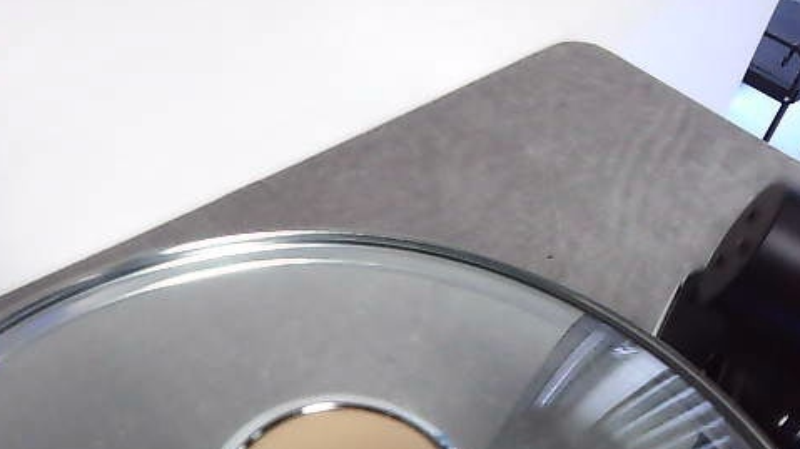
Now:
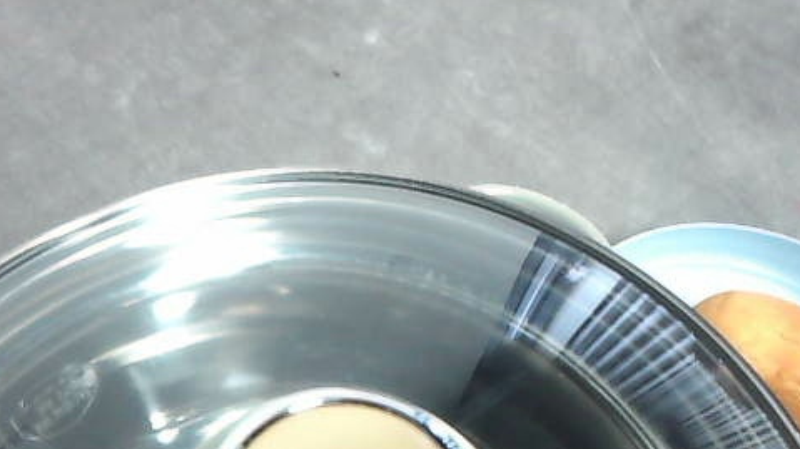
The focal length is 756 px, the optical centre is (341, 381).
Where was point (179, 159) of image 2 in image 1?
hidden
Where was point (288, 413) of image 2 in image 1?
moved
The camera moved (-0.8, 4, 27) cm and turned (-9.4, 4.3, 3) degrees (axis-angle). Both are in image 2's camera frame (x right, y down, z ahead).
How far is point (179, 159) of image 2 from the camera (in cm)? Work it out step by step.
Match in image 1: hidden, so can't triangulate
Estimated depth: about 40.7 cm
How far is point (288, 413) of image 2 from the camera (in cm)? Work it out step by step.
Match in image 1: it moved, so can't triangulate
Estimated depth: about 11.2 cm
